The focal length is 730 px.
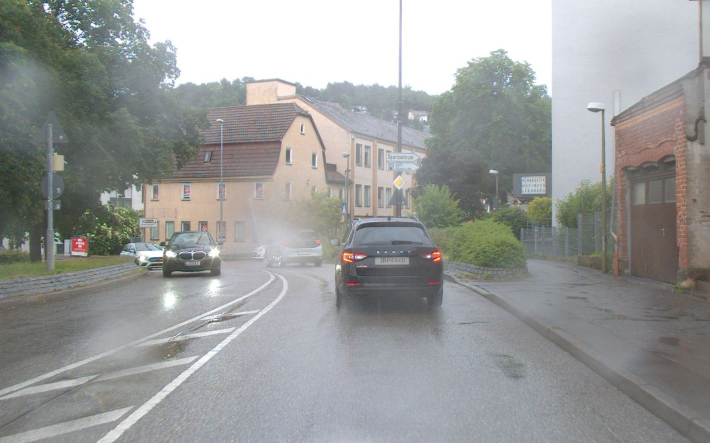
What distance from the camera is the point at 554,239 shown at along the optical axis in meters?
25.9

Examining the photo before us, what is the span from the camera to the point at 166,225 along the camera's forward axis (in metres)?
61.9

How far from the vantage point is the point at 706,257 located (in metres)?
12.9

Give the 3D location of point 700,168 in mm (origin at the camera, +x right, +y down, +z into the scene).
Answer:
(6271, -925, 12866)

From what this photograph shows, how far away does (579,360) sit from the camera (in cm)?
744

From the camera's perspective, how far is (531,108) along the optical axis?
199ft

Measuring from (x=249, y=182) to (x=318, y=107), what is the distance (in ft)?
48.7

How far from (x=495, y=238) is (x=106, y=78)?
51.9 ft

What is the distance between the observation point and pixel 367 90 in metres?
28.6

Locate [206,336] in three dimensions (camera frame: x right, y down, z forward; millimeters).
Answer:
(-1871, 1386, 9308)

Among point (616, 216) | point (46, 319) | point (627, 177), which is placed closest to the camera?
point (46, 319)

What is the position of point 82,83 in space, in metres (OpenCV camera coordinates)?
(-9.78, -4.74, 26.45)

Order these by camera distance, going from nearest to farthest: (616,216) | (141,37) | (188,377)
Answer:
(188,377) → (616,216) → (141,37)

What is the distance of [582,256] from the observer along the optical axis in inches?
837

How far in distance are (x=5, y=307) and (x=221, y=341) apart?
642cm

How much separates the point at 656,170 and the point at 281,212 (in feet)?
146

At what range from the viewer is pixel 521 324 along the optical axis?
32.4ft

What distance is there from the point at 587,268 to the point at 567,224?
7.39m

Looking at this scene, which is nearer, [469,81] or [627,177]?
[627,177]

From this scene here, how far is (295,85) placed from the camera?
74552 mm

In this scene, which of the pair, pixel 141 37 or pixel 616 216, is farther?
pixel 141 37

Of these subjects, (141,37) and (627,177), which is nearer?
(627,177)

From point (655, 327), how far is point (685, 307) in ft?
7.09
